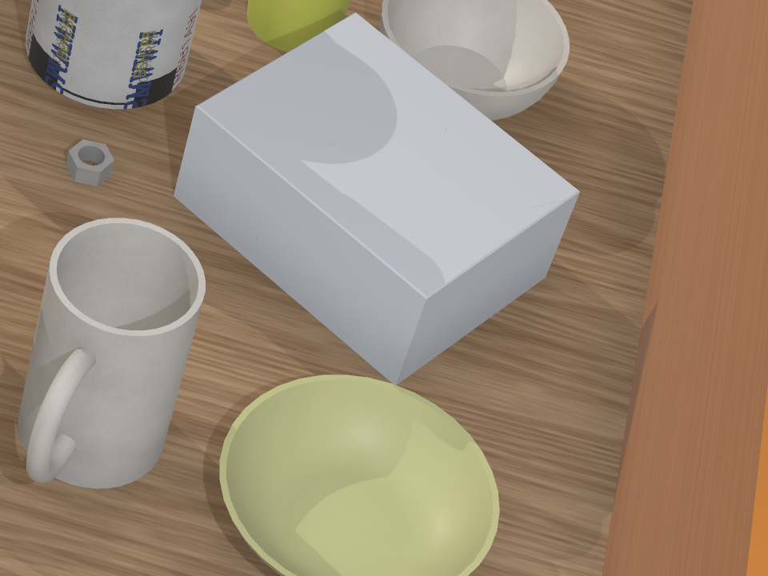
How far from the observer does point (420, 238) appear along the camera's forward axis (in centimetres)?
123.7

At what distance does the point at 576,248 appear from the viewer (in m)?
1.346

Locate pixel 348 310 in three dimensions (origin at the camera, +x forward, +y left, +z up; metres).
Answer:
(1.255, 0.016, -0.011)

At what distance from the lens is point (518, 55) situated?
1.411m

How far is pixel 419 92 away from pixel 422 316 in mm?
132

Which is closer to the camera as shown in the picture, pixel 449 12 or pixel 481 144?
pixel 481 144

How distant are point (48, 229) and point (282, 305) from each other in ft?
0.378

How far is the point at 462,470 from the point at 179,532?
0.426 ft

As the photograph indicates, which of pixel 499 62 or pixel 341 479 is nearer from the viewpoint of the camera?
pixel 341 479

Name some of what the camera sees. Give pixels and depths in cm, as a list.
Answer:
- nut (91, 154): 130.7 cm

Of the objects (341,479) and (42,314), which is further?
(341,479)

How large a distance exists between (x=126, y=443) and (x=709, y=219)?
0.276m

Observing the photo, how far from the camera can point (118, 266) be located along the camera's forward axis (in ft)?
3.826

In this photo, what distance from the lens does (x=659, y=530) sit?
109.5cm

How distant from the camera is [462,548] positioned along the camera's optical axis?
118.2cm

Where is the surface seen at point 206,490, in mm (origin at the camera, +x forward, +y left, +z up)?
(1194, 78, -89)

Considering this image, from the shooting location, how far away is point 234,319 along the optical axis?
4.145 ft

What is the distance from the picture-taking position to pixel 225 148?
1.261 m
